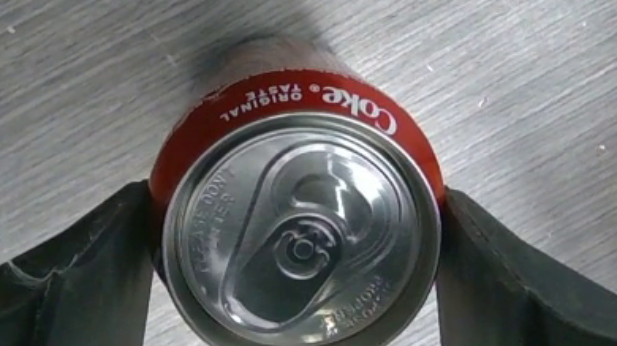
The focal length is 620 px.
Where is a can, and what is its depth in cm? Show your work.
Location: (298, 190)
Endpoints: (174, 128), (419, 309)
Apparent span = sqrt((419 - 174)**2 + (309 - 128)**2) = 305 px
Actual span ~ 6.1 cm
Distance = focal length * actual span / apparent span = 620 * 6.1 / 305 = 12.4 cm
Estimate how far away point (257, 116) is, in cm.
11.6
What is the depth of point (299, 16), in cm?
22.2
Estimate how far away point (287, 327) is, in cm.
12.2
